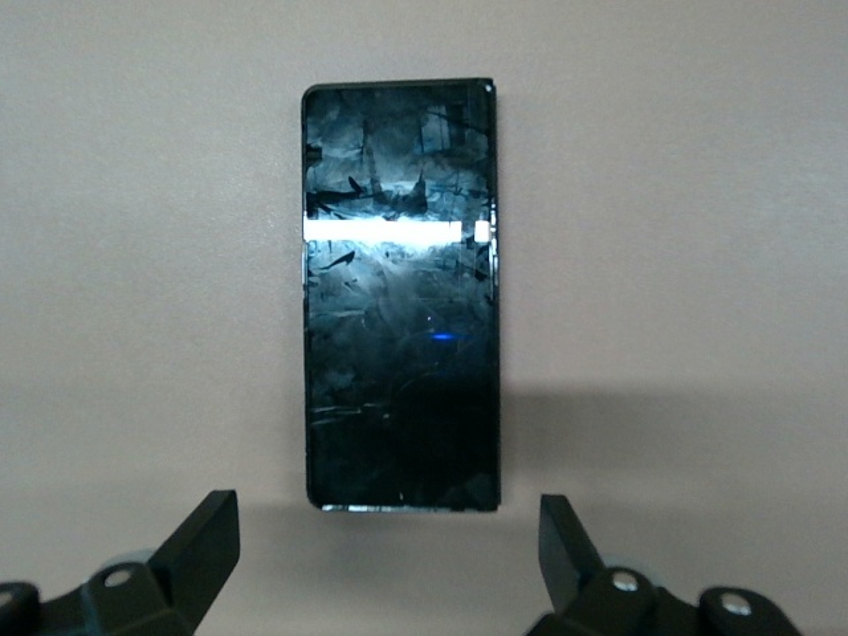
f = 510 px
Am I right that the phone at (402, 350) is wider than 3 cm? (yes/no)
yes

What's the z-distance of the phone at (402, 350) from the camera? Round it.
about 7 in

